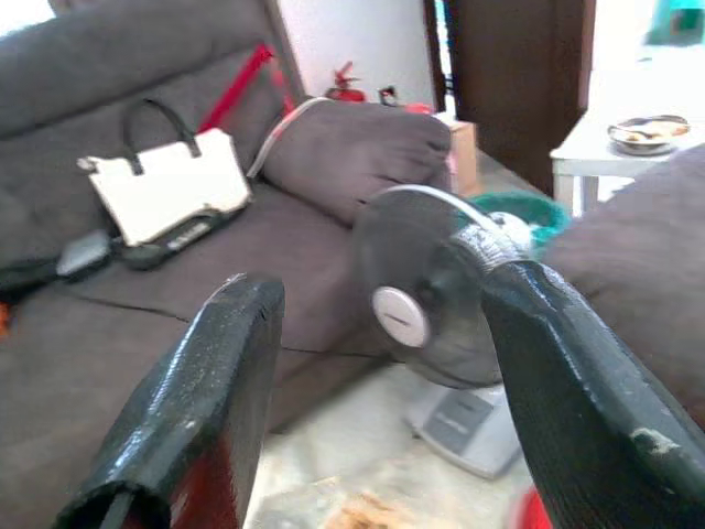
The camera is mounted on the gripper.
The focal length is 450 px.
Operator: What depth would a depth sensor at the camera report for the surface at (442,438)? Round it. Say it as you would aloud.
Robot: Eighty-four centimetres.
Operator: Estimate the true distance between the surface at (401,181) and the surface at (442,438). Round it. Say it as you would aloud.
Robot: Forty-nine centimetres.
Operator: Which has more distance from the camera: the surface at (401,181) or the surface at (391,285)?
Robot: The surface at (401,181).
